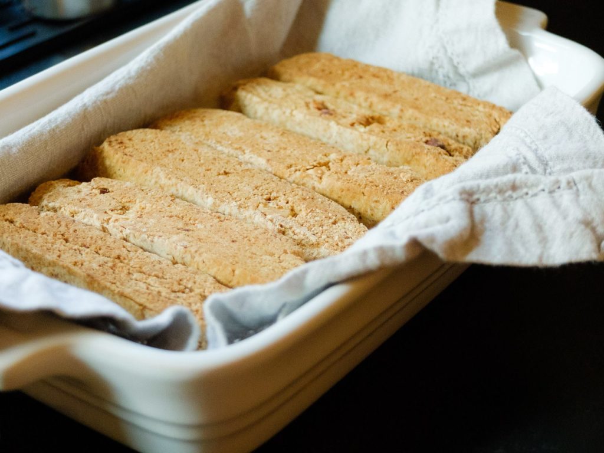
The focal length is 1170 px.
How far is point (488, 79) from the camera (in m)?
0.675
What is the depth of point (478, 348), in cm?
53.8
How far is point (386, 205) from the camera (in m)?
0.560
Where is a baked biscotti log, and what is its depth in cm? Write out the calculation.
Location: (225, 187)
Edges: (99, 146), (360, 235)
Apparent span = √((360 - 99)² + (235 - 146)²) = 276 px
Actual span ≈ 13.5 cm
Distance from the camera = focal length · actual span / apparent span = 1170 · 13.5 / 276 = 57.2 cm
